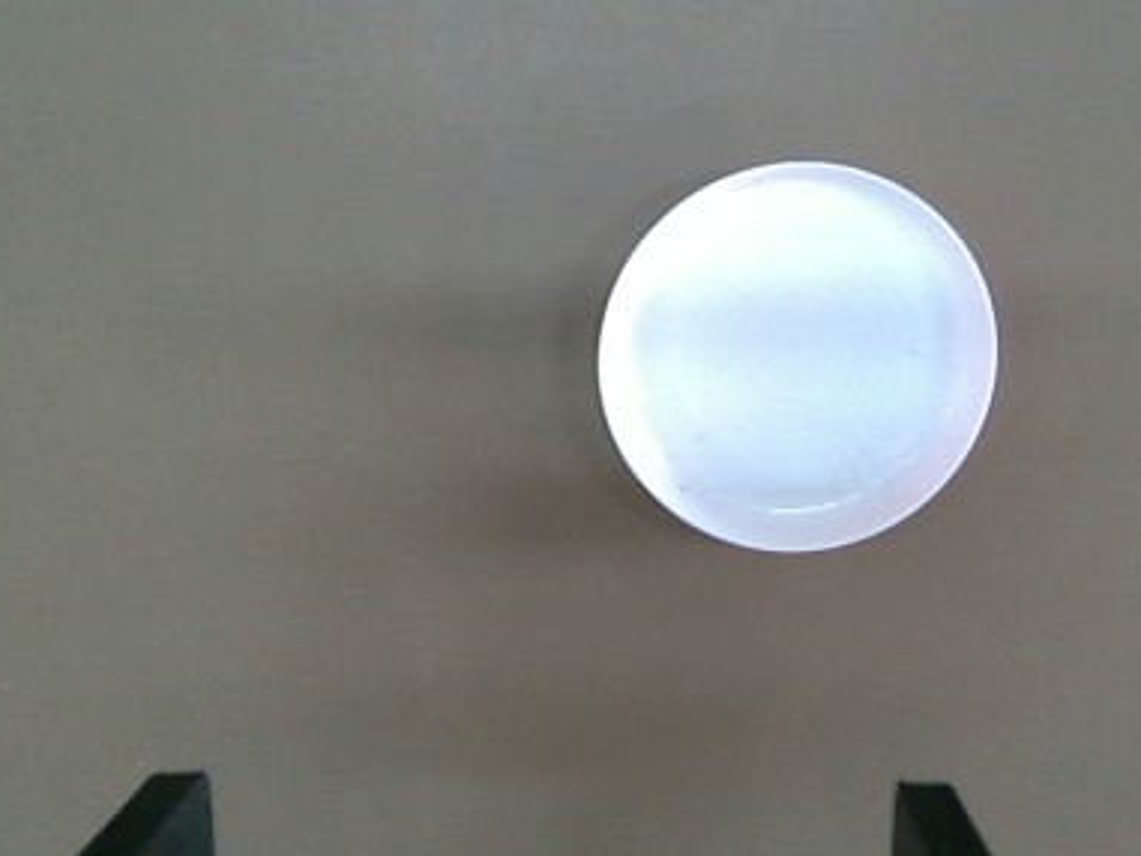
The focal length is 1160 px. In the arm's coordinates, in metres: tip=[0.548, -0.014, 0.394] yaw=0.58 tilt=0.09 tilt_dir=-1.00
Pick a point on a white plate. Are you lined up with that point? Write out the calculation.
White plate: at (801, 330)
Where the gripper would land: (608, 348)
Offset right in the image: about 0.091 m
Offset up in the image: about 0.005 m
Image right, in the arm's axes = (cos(yaw), sin(yaw)) = (cos(0.58), sin(0.58)) = (0.836, 0.548)
Image up, in the arm's axes = (-sin(yaw), cos(yaw)) = (-0.548, 0.836)
Move = offset right * image right + offset up * image up = 0.091 * (0.836, 0.548) + 0.005 * (-0.548, 0.836) = (0.073, 0.054) m
New position = tip + move = (0.548, -0.014) + (0.073, 0.054) = (0.621, 0.040) m
Length of the move = sqrt(0.073^2 + 0.054^2) = 0.091 m
Lined up (within 0.02 m)? 0.091 >= 0.02, so no
